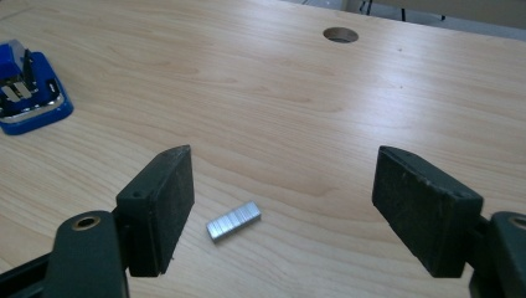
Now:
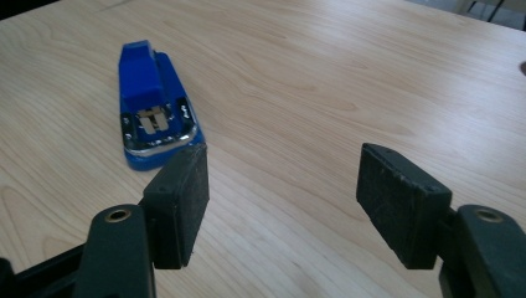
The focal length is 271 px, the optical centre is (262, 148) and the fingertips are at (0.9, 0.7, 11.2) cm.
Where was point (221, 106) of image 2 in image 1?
[90, 84]
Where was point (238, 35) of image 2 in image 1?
[112, 34]
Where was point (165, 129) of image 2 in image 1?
[29, 97]
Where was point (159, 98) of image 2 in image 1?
[14, 70]
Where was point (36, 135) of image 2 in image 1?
out of view
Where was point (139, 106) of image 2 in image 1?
out of view
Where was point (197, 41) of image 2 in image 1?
[74, 42]
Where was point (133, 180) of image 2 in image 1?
[9, 142]
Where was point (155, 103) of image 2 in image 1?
[12, 74]
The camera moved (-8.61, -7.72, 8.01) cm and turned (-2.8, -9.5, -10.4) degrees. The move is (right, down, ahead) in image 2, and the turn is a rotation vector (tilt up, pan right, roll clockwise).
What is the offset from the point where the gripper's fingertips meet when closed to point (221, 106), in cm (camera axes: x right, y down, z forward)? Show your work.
Same point in image 1: (90, 84)
Lens distortion: small
Corrected for the turn = (90, 84) rotated by (2.8, 9.5, 10.4) degrees = (159, 51)
Shift in x = 159 − 221 = -62 px
Pixels from centre = 159 − 262 = -103 px
Depth = (focal length × move right − pixels from centre × move ahead) ÷ shift = (271 × (-8.61) − (-103) × 8.01) ÷ (-62) = (-2333.31 − (-825.03)) ÷ (-62) = -1508.28 ÷ (-62) = 24.3 cm
Right of the camera = (x − centre x) × depth ÷ focal length = (221 − 262) × 24.3 ÷ 271 = -3.7 cm
Down from the camera = (y − centre y) × depth ÷ focal length = (106 − 148) × 24.3 ÷ 271 = -3.8 cm
Offset = (right, down, depth) − fingertips = (-3.7, -3.8, 24.3) − (0.9, 0.7, 11.2) = (-4.6, -4.5, 13.1) cm
Would the fingertips close on that exact spot? no
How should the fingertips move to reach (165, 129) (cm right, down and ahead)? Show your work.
Same point in image 1: (29, 97)
Lens distortion: small
Corrected for the turn = (29, 97) rotated by (2.8, 9.5, 10.4) degrees = (108, 56)
Shift in y = 56 − 129 = -73 px
Pixels from centre = 56 − 148 = -92 px
Depth = (focal length × move down − pixels from centre × move ahead) ÷ shift = (271 × (-7.72) − (-92) × 8.01) ÷ (-73) = (-2092.12 − (-736.92)) ÷ (-73) = -1355.2 ÷ (-73) = 18.6 cm
Right of the camera = (x − centre x) × depth ÷ focal length = (165 − 262) × 18.6 ÷ 271 = -6.7 cm
Down from the camera = (y − centre y) × depth ÷ focal length = (129 − 148) × 18.6 ÷ 271 = -1.3 cm
Offset = (right, down, depth) − fingertips = (-6.7, -1.3, 18.6) − (0.9, 0.7, 11.2) = (-7.6, -2.0, 7.4) cm
Would the fingertips close on that exact spot? no
